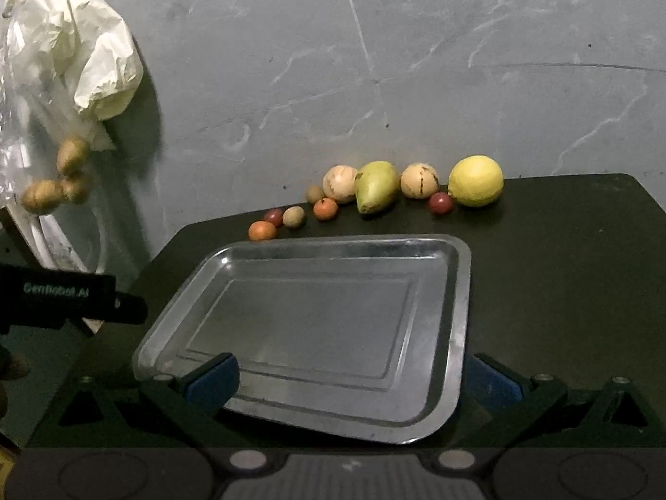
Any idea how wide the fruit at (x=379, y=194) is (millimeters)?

approximately 53mm

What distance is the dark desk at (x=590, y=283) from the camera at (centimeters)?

approximately 24.6cm

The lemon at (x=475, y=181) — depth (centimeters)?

approximately 33.6cm

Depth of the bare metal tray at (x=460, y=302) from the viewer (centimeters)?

approximately 24.9cm

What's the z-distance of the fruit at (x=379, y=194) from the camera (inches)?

approximately 15.3in

